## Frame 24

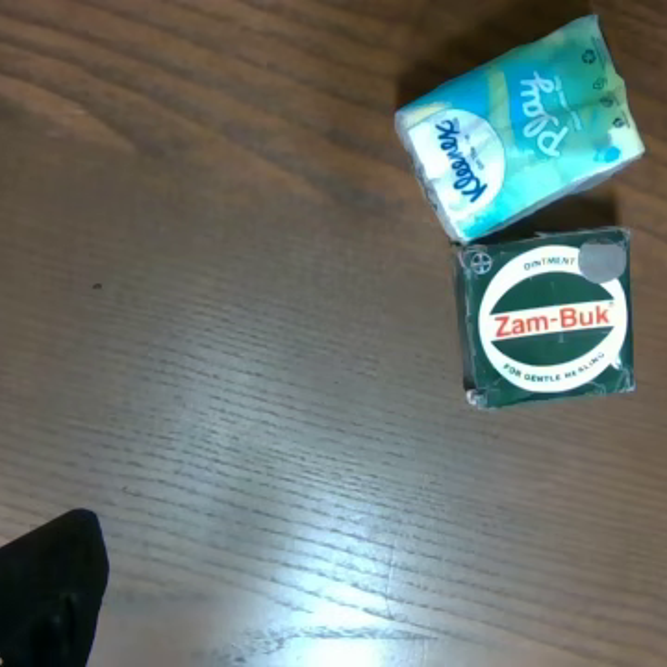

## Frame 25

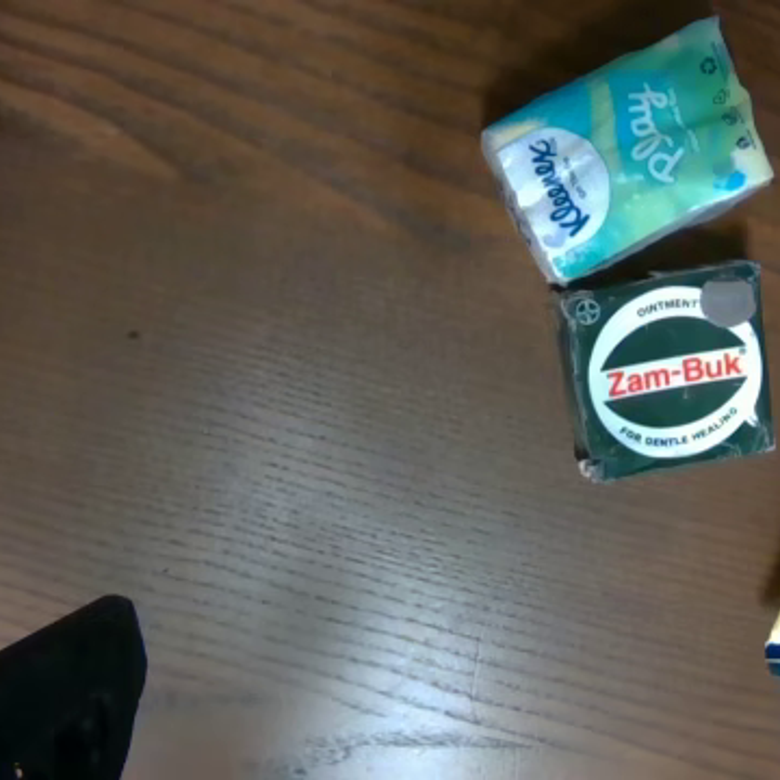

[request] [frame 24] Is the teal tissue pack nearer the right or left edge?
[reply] right
